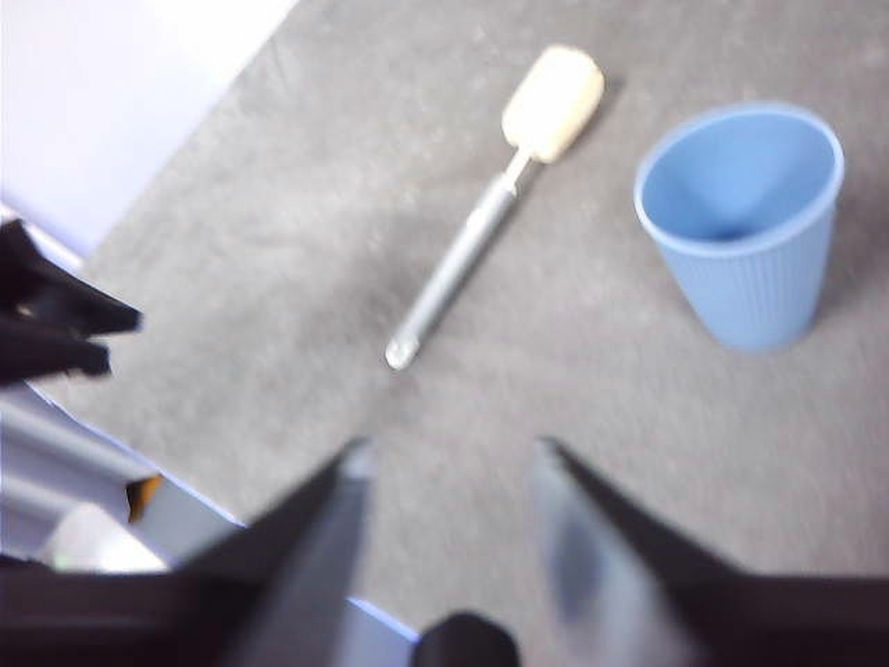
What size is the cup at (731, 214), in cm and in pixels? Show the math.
Physical span ~ 11.2 cm
Edge pixels: (709, 330), (754, 103)
Span in pixels = sqrt((754 - 709)**2 + (330 - 103)**2) = 231 px
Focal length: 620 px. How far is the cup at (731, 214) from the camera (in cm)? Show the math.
Distance from the camera = focal length * physical span / span in pixels = 620 * 11.2 / 231 = 30.1 cm
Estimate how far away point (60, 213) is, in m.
1.213
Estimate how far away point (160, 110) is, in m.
1.172
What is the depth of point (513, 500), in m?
0.352
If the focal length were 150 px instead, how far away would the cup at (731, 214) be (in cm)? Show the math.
Distance from the camera = focal length * physical span / span in pixels = 150 * 11.2 / 231 = 7.3 cm
